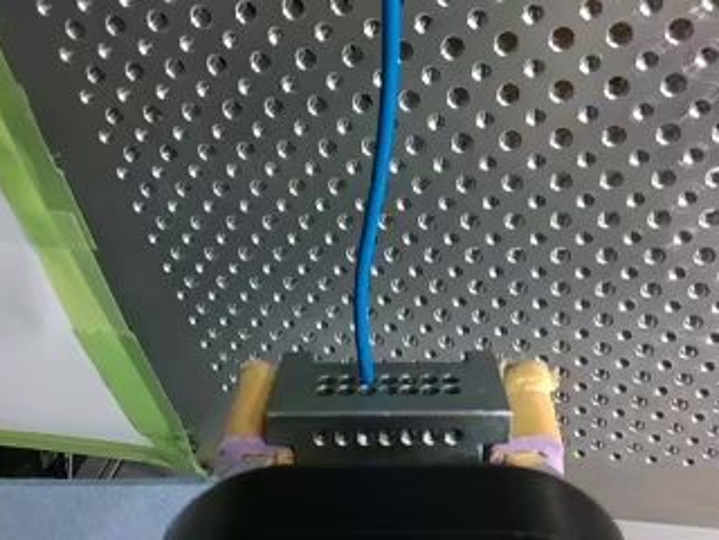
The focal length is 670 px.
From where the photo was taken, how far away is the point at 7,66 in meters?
0.318

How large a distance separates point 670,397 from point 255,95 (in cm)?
25.9

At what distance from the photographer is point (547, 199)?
0.961 feet

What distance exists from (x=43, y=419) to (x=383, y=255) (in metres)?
0.342

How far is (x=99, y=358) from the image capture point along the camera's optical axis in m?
0.452

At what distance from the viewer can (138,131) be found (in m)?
0.324

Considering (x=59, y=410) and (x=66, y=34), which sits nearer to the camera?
(x=66, y=34)

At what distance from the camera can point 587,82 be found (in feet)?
0.840

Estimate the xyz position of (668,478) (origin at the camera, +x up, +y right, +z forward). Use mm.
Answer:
(-124, 184, 395)

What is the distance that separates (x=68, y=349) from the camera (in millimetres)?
456

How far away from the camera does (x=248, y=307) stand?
1.260 ft

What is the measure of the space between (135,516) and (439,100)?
1.428 ft

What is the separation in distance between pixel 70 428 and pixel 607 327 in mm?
408

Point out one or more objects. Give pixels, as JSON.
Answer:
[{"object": "blue cable", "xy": [380, 169]}, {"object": "connector", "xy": [385, 401]}]

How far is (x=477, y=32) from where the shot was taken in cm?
25.5

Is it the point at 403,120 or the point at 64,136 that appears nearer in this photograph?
the point at 403,120

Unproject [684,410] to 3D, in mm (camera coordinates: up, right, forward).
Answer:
(-75, 174, 355)

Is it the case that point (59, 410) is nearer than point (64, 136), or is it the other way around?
point (64, 136)
